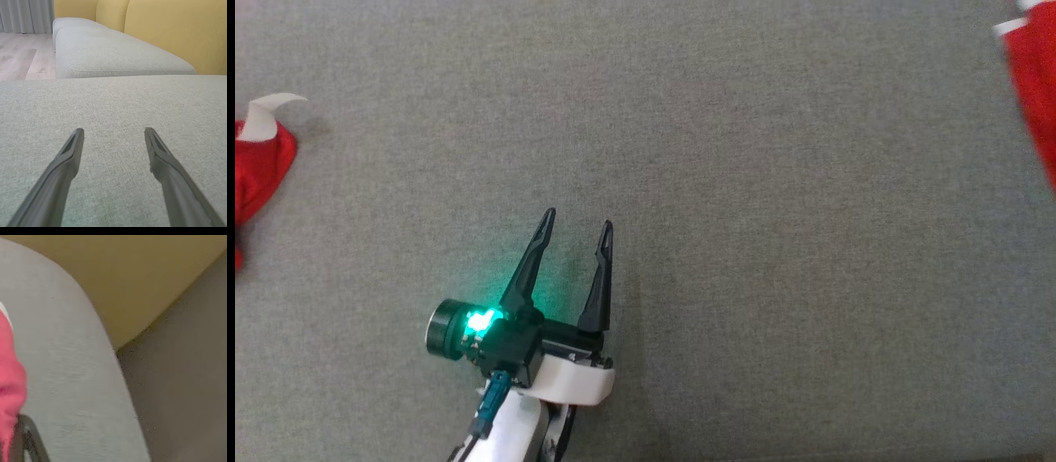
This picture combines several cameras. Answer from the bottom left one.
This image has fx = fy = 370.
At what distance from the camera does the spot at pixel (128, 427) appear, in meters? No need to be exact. 0.27m
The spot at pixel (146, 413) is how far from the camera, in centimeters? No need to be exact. 64cm
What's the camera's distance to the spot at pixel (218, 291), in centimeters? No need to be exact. 55cm
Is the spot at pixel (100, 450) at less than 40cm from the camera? Yes
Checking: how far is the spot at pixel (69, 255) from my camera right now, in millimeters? 420mm
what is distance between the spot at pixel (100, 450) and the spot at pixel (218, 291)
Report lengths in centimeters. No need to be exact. 37cm
